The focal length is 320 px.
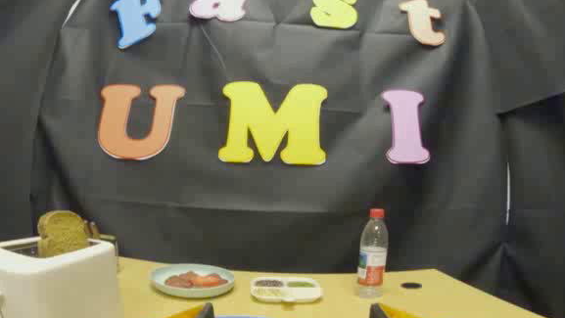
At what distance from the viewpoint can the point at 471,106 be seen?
105.3 centimetres

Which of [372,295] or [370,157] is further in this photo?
[370,157]

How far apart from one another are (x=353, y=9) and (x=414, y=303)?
120.4 cm

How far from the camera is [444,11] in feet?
3.642

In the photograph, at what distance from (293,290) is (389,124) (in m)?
0.729

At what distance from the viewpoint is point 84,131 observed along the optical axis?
39.03 inches

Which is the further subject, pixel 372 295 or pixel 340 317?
pixel 372 295

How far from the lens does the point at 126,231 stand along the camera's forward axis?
95.5 cm

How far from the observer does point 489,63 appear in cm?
105.6

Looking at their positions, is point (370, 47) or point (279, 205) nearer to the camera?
point (279, 205)

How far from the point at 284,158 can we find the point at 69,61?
101.1cm

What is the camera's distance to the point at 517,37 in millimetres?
870

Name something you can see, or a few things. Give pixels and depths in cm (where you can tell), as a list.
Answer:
- white toaster [47,295]
- small white divided dish [286,289]: 66.7 cm
- red cap [377,213]: 66.5 cm

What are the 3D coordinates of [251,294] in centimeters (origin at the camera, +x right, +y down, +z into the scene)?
(-7.6, 34.7, 64.9)

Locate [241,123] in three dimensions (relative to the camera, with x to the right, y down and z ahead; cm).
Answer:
(-14.1, -13.8, 106.6)

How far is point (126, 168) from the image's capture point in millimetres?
997

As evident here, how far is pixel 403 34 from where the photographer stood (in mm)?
1107

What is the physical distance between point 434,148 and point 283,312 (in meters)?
0.857
